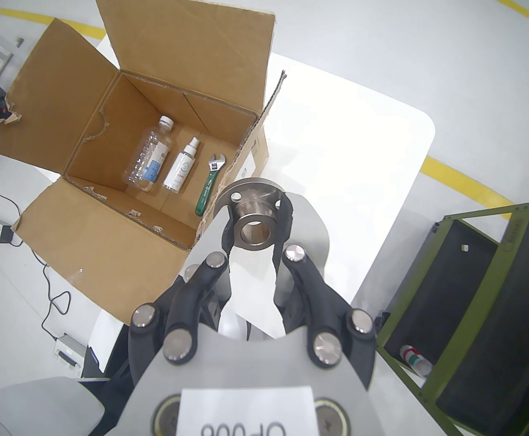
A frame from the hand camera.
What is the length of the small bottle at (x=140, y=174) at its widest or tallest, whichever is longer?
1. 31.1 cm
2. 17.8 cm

2.

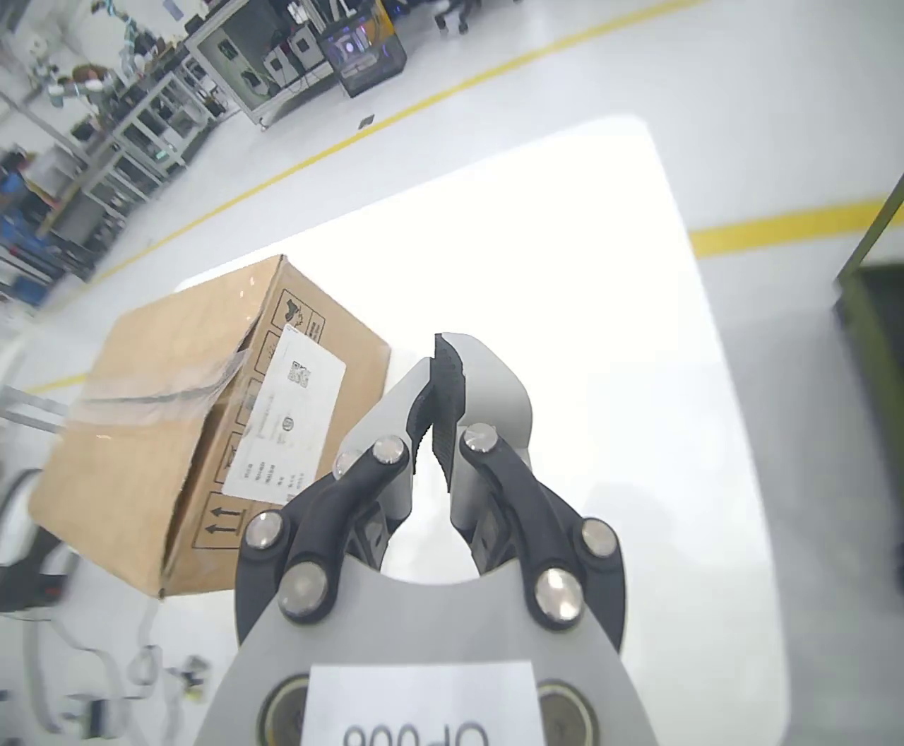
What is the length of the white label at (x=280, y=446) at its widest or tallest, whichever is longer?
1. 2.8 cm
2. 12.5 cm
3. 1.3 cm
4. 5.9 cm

2.

